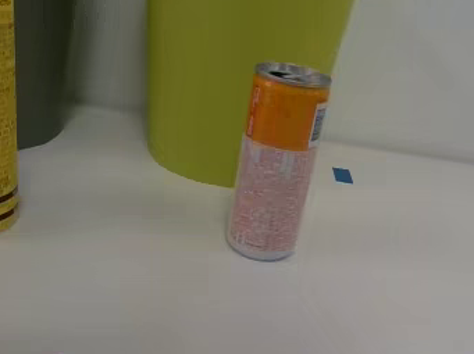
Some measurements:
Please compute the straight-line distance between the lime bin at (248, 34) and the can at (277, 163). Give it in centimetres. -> About 12.9 centimetres.
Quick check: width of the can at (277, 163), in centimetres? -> 5.1 centimetres or so.
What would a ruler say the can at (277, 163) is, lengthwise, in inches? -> 5.5 inches.
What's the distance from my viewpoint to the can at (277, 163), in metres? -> It's 0.359 metres away.
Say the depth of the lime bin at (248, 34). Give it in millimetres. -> About 427 millimetres from the camera.
